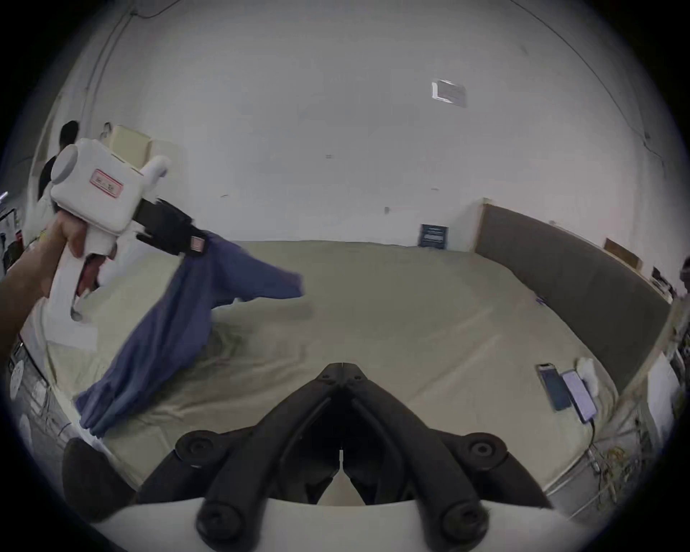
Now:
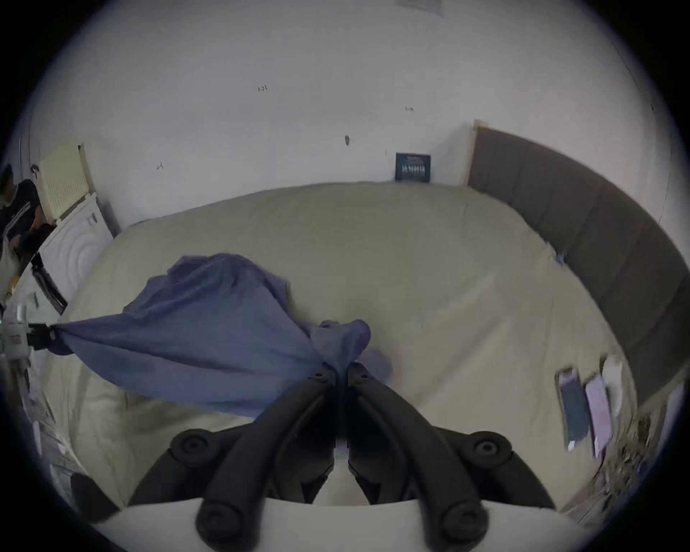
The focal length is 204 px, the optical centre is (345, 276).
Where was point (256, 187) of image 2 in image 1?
[308, 235]
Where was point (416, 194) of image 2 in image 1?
[434, 256]
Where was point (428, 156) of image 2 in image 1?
[446, 228]
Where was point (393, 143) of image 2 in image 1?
[419, 216]
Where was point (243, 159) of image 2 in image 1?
[302, 209]
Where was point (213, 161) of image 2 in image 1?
[275, 205]
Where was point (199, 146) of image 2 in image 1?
[265, 189]
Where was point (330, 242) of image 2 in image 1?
[382, 283]
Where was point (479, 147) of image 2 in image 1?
[485, 221]
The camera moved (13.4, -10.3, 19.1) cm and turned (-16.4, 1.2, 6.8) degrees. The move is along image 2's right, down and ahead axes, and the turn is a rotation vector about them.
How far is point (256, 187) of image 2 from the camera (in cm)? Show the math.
Same point in image 1: (308, 235)
Lens distortion: too large to triangulate
Depth ≈ 84.5 cm
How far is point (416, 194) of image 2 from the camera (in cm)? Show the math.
Same point in image 1: (434, 256)
Lens distortion: too large to triangulate
Depth ≈ 67.6 cm
